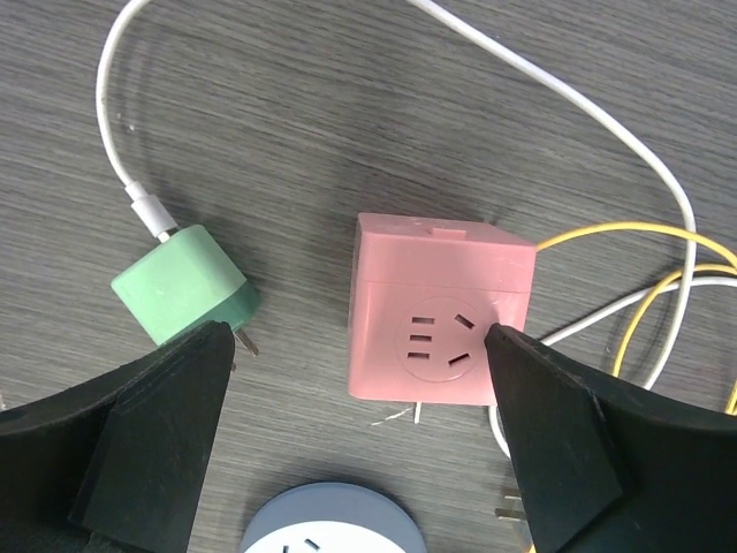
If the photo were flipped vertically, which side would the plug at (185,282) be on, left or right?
Left

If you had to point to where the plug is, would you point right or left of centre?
Left

